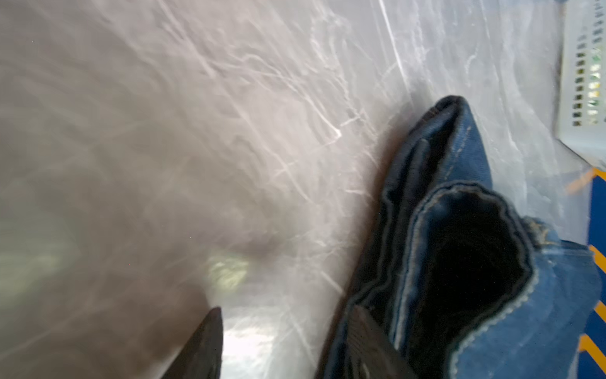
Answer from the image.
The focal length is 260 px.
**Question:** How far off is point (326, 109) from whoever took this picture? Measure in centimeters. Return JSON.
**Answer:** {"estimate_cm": 12.8}

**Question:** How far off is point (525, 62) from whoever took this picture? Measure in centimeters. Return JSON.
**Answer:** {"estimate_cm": 29.0}

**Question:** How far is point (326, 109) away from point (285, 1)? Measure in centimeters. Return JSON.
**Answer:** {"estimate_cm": 4.8}

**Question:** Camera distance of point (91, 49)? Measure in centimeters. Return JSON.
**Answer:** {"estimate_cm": 7.2}

